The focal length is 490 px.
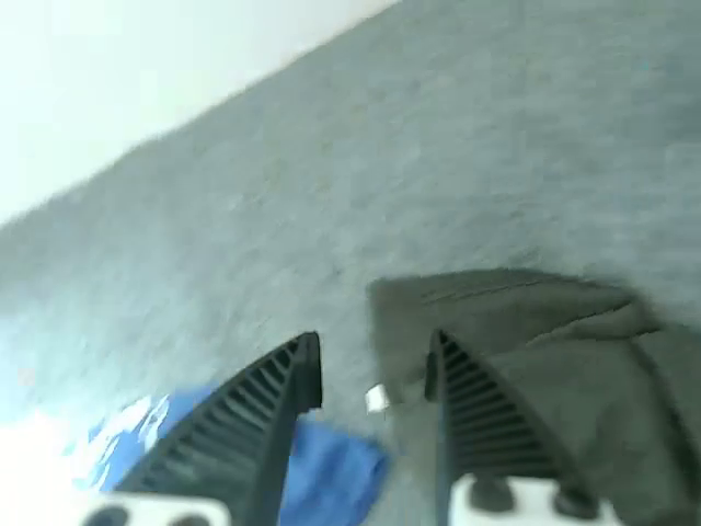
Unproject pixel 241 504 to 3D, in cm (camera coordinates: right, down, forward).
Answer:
(-1.7, 3.7, 7.7)

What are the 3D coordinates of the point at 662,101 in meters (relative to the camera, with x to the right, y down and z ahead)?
(0.226, -0.117, 0.357)

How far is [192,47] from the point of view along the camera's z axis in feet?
1.404

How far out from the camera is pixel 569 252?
334 mm

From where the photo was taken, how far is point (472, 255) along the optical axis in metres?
0.350

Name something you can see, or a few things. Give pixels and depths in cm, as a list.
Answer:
- blue printed shirt (318,471): 30.1 cm
- brown shirt (525,329): 32.0 cm

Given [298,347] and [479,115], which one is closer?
[298,347]

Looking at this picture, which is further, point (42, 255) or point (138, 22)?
point (42, 255)

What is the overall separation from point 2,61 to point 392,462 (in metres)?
0.406

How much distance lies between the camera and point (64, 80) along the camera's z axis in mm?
405

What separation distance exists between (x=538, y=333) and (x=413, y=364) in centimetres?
8.2

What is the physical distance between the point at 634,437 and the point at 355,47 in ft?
1.243

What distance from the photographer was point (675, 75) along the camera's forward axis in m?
0.361

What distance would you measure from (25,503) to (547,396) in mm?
381

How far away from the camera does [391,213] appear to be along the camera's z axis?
1.248ft

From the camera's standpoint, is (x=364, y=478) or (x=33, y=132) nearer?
(x=364, y=478)

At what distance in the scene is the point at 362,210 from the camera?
388 millimetres

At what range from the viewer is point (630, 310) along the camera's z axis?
311 mm
